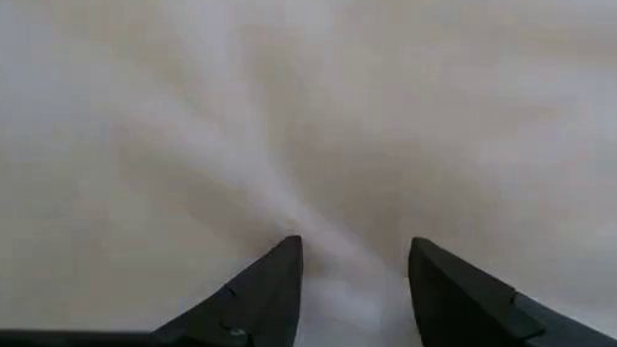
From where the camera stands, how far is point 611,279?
0.130 meters

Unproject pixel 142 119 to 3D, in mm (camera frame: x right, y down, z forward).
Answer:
(-56, -18, 134)

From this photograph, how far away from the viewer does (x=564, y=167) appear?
5.37 inches

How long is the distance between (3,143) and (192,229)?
0.225 feet

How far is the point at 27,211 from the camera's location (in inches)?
4.87

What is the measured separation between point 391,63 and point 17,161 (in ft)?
0.423

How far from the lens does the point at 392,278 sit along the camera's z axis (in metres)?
0.126

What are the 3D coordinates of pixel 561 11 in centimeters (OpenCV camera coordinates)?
(9.1, -5.8, 14.3)

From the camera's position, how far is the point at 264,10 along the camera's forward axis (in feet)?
0.461

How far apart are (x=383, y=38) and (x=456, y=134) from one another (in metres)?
0.042

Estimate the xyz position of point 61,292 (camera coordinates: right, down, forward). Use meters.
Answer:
(-0.076, 0.037, 0.119)

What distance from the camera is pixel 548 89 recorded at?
0.460 feet

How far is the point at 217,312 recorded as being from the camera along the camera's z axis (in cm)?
6.4

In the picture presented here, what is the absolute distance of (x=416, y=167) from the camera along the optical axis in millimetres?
134

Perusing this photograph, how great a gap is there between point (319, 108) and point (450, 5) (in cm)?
6.1

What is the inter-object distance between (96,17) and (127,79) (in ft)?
0.081

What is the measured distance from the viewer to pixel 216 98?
0.136 m

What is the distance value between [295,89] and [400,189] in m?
0.050
